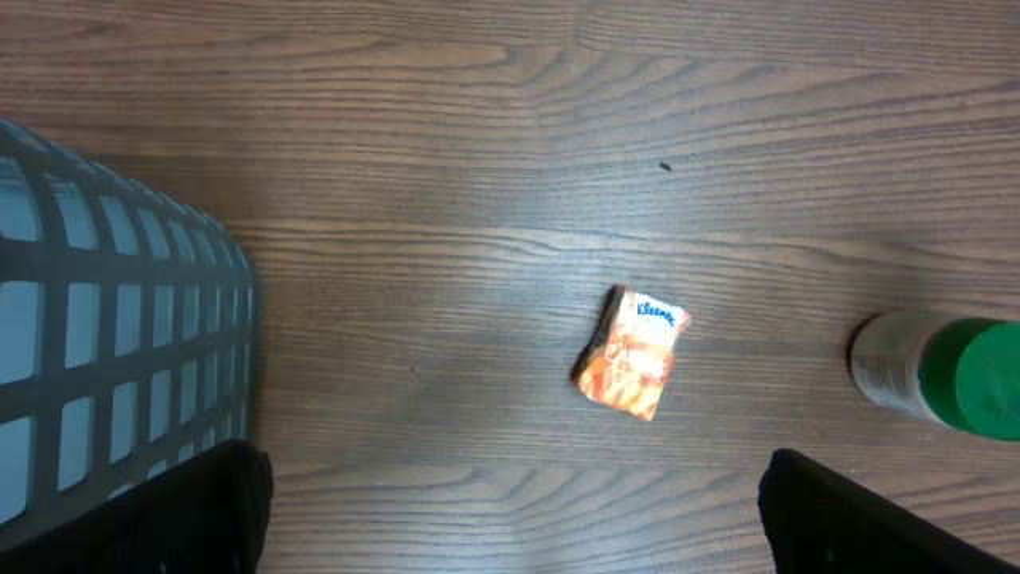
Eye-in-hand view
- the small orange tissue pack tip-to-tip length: 7.3 cm
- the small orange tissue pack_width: 5.0 cm
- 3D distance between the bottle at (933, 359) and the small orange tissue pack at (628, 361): 17.0 cm
